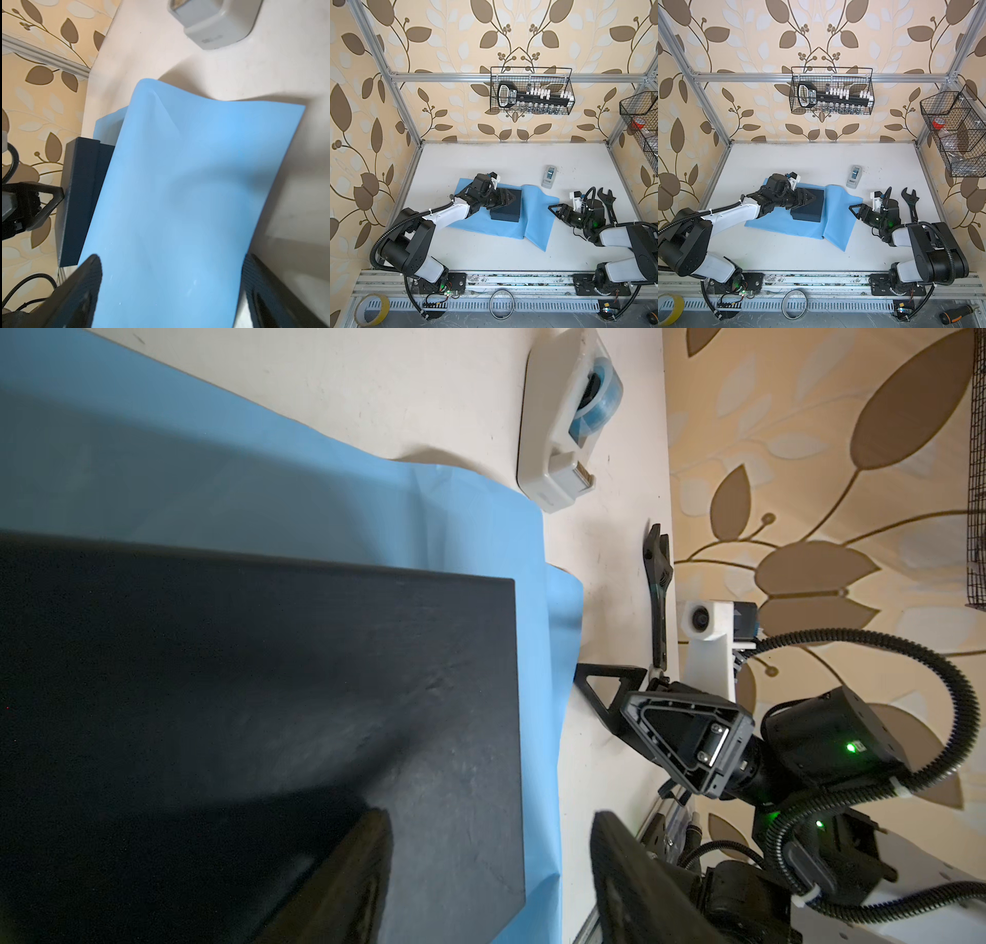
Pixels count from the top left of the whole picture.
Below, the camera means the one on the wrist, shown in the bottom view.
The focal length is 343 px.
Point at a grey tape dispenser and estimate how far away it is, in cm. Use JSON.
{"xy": [566, 423], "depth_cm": 25.0}
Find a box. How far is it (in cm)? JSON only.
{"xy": [267, 701], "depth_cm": 7.7}
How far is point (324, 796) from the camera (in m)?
0.086
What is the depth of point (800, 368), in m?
0.499
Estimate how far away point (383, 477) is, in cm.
17.7
